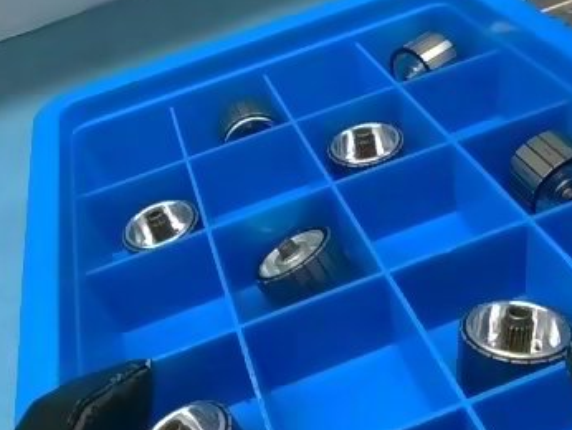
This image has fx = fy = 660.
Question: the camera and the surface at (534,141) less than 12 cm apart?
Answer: no

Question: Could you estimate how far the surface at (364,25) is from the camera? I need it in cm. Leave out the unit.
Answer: 35.6

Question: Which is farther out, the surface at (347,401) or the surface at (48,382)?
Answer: surface at (347,401)

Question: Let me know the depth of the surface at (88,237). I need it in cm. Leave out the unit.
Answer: 28.7

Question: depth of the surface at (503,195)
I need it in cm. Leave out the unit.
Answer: 23.0

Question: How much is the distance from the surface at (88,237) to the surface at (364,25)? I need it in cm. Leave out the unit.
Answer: 18.3

